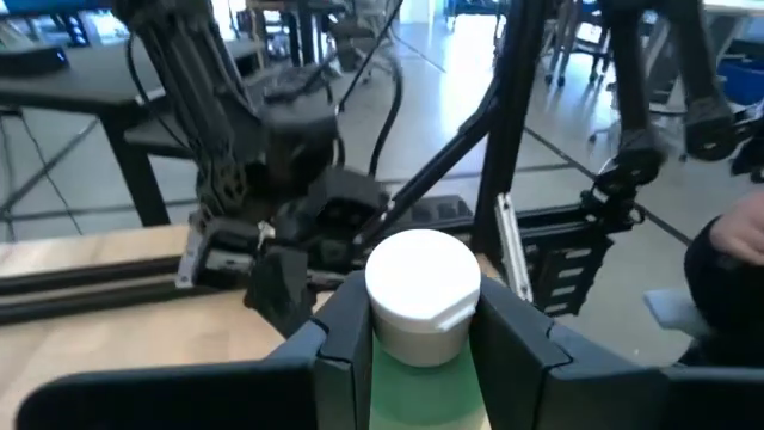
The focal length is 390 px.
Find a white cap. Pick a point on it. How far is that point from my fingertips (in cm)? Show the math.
Where the fingertips would meet: at (421, 286), depth ≈ 11.0 cm
White cap: at (423, 269), depth ≈ 9.2 cm
Forward = object depth − fingertip depth = 9.2 − 11.0 = -1.8 cm
Right of the fingertips ≈ -0.1 cm
Down from the fingertips ≈ -0.7 cm
Distance = √(forward² + right² + down²) = √((-1.8)² + (-0.1)² + (-0.7)²) = 1.9 cm
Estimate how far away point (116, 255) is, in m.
0.566
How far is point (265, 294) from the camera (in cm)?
28.0
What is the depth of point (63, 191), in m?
2.402
